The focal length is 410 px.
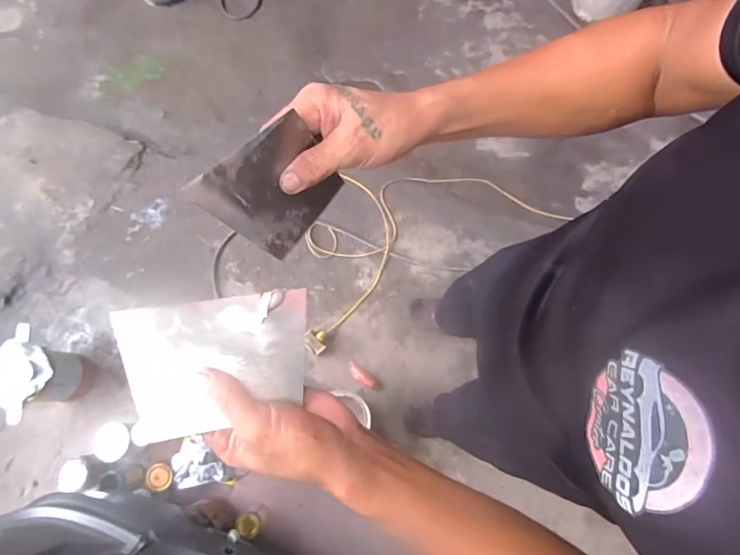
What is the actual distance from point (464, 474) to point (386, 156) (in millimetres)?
1159

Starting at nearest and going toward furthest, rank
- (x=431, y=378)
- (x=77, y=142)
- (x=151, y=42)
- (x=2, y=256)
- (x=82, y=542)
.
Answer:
1. (x=82, y=542)
2. (x=431, y=378)
3. (x=2, y=256)
4. (x=77, y=142)
5. (x=151, y=42)

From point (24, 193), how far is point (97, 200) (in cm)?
28.8

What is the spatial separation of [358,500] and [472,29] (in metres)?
1.971

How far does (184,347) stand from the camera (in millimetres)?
309

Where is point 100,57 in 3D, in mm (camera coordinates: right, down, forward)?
(-1219, -992, 1823)

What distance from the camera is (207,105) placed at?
1727 mm

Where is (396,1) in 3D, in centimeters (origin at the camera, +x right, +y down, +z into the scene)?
(11.1, -119.1, 180.9)

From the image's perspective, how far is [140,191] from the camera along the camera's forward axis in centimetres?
156.0

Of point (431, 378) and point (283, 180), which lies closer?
point (283, 180)

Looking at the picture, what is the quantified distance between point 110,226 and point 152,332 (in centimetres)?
145.5

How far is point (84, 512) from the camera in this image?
785mm

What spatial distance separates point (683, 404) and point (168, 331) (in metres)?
0.329

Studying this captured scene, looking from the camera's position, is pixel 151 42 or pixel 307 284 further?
pixel 151 42

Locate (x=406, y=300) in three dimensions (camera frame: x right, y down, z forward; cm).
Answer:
(12.4, 8.2, 143.7)

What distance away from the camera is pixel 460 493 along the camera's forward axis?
1.050ft

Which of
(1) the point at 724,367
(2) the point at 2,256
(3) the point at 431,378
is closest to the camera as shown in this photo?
(1) the point at 724,367

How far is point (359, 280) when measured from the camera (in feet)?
4.834

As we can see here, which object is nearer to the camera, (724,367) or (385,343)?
(724,367)

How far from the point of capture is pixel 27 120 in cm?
167.8

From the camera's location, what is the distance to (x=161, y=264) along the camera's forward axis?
1.443 meters

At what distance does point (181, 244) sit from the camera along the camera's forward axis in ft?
4.888

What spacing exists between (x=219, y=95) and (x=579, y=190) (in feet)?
4.957
